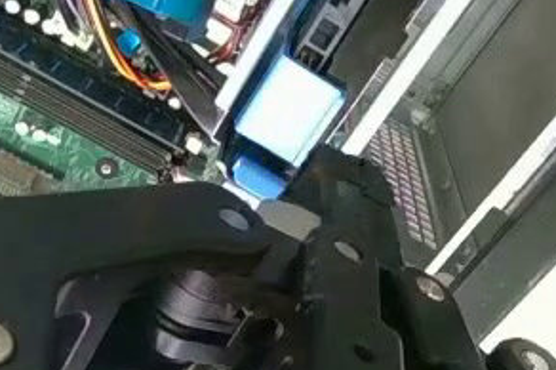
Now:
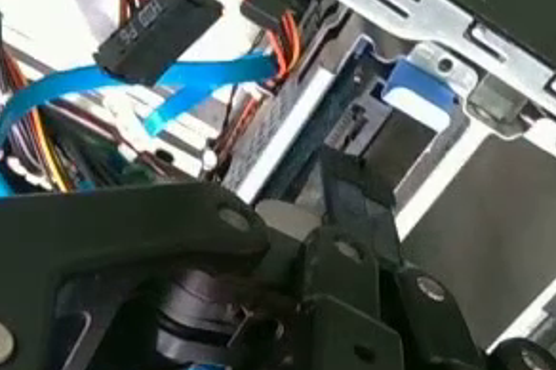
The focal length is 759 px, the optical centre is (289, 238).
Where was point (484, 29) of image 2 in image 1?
out of view
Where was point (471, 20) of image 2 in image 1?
out of view
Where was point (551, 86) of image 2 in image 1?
out of view
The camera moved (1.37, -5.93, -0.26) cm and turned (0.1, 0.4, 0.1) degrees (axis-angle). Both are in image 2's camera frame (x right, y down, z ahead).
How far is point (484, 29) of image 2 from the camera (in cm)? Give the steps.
Same point in image 1: out of view, so can't triangulate
Depth: about 15.9 cm
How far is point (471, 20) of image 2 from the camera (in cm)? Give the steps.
Same point in image 1: out of view, so can't triangulate
Depth: about 15.8 cm
